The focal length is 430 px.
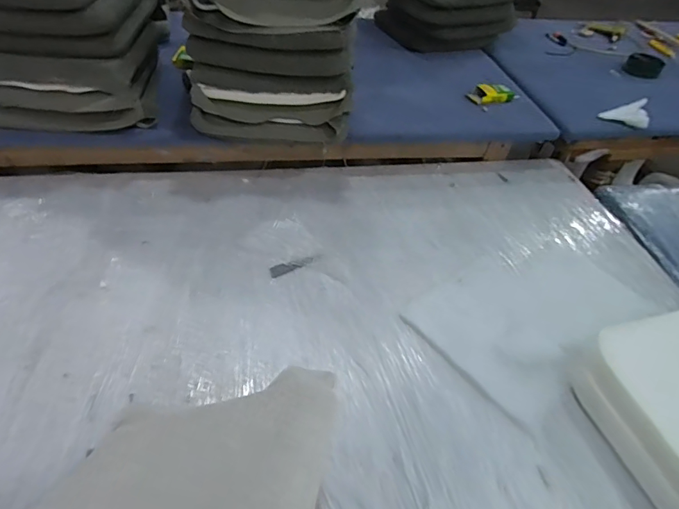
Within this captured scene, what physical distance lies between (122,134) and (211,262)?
503 millimetres

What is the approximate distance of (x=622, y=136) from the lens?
152.1 cm

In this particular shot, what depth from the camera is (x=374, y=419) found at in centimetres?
86.2

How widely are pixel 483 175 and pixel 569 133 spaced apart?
30.1 centimetres

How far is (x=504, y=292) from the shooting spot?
3.596ft

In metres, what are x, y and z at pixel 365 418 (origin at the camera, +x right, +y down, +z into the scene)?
(0.050, 0.323, 0.860)

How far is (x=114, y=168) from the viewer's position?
134.7 cm

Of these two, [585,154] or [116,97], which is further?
[585,154]

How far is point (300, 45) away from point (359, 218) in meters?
0.476

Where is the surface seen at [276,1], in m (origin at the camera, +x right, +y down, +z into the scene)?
(-0.151, -0.601, 1.022)

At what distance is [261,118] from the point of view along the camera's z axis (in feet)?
3.903

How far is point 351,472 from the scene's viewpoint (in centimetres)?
79.3

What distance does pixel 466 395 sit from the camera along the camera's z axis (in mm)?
925

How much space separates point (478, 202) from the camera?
1364 mm

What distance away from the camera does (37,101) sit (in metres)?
1.111

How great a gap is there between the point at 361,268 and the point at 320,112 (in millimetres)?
442

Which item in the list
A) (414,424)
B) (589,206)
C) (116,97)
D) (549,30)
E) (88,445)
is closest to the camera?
(88,445)

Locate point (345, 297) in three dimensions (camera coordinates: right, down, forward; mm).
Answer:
(13, 103, 1054)

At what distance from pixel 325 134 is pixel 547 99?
0.914m

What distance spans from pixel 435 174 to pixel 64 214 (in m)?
1.115

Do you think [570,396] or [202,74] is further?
[202,74]

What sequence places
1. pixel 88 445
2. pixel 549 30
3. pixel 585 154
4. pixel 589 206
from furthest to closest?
pixel 549 30
pixel 585 154
pixel 589 206
pixel 88 445
